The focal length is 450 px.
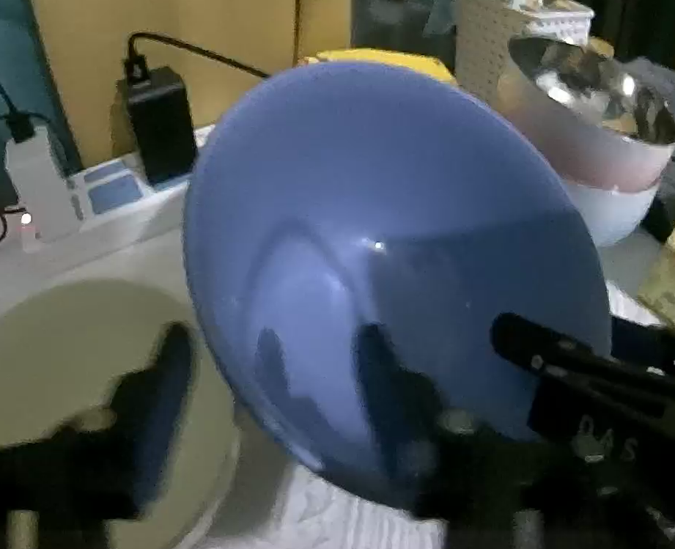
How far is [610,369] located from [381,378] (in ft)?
0.241

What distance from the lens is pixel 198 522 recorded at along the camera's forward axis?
0.342ft

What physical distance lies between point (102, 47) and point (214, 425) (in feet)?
0.788

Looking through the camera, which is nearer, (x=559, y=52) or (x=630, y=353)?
(x=630, y=353)

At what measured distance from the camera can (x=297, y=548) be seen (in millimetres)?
152

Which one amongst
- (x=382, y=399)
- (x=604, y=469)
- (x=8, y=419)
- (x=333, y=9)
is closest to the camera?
(x=604, y=469)

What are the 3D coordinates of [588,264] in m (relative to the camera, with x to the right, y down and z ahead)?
(0.105, -0.001, 0.167)

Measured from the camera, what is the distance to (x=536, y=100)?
19.5 centimetres

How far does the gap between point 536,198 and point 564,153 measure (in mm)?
42

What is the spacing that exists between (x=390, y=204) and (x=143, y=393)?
0.135 meters

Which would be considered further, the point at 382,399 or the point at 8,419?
the point at 8,419

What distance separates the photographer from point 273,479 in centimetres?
17.2

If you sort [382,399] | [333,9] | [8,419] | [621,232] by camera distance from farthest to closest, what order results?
1. [333,9]
2. [621,232]
3. [8,419]
4. [382,399]

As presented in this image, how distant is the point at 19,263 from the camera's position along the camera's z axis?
0.245 metres

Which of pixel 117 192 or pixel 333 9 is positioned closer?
pixel 117 192

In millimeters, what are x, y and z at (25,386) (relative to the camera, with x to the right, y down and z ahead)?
(-125, 50, 148)

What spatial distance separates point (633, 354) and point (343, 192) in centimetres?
14.9

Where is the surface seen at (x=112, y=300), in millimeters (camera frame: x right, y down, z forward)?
(-87, 12, 160)

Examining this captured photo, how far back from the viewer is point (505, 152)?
181 mm

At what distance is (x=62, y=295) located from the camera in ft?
0.505

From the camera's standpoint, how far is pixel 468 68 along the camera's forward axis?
34.7 centimetres

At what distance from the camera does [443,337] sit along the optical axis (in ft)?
0.602

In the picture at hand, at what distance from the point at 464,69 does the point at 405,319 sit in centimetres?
26.7
